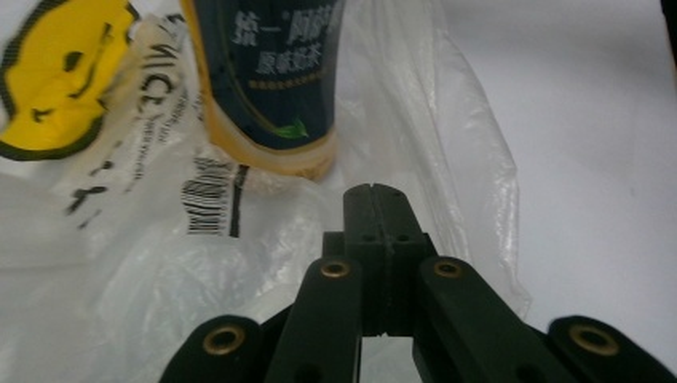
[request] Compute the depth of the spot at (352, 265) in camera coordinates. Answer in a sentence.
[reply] I'd say 7.3 centimeters.
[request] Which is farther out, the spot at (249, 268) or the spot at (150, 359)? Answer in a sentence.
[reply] The farther one is the spot at (249, 268).
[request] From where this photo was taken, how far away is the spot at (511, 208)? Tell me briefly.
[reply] 17.4 centimeters from the camera.
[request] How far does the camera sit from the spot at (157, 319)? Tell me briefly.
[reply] 11.2 centimeters.
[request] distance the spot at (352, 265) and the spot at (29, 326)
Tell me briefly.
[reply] About 10.4 centimeters, straight-line.
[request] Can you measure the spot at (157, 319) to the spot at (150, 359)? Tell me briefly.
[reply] ~1.3 centimeters
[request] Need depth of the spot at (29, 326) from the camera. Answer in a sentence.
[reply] I'd estimate 10.4 centimeters.
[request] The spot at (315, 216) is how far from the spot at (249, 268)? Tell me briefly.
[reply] 3.3 centimeters or so.
